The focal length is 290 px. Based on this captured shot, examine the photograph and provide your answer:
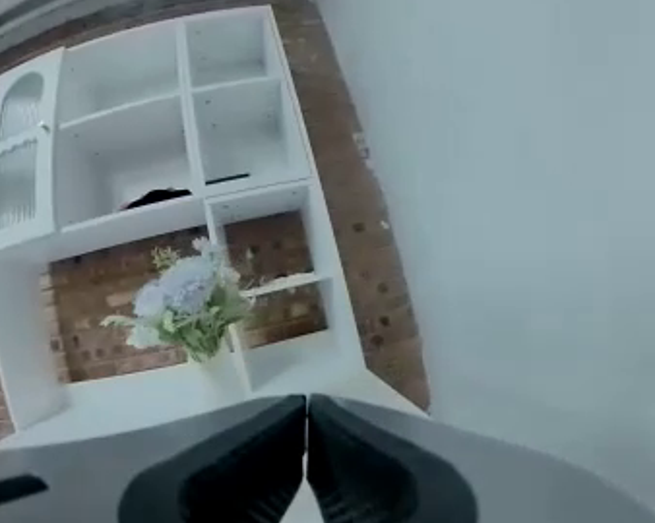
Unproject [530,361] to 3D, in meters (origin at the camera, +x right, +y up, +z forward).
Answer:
(0.438, -0.216, 0.557)

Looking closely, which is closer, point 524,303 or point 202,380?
point 202,380

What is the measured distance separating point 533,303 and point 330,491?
603 millimetres

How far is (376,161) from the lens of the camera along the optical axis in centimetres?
105.6

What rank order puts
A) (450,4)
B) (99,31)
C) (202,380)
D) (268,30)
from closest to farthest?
(202,380) < (450,4) < (268,30) < (99,31)

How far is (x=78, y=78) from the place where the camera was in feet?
2.31

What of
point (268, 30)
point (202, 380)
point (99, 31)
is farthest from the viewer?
point (99, 31)

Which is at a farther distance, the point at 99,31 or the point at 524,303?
the point at 99,31

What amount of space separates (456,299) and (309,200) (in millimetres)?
488

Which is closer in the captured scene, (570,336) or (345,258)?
(570,336)

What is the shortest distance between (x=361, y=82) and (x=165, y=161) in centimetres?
77.5

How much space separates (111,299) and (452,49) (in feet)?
4.07

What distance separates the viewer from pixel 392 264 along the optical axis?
3.480 feet

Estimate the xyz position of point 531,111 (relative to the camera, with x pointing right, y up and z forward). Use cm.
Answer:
(36.4, 25.8, 42.8)

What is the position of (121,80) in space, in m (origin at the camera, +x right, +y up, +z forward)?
(-0.767, 0.683, 0.834)

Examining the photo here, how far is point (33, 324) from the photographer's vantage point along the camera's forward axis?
67.6 cm

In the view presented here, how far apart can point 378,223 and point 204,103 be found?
0.71m

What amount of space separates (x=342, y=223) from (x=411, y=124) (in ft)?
1.35

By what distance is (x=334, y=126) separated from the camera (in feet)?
3.56

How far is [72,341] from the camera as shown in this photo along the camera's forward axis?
0.81 m

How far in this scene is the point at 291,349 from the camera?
0.88m

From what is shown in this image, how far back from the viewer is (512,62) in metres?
0.43

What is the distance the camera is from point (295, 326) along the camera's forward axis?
38.31 inches
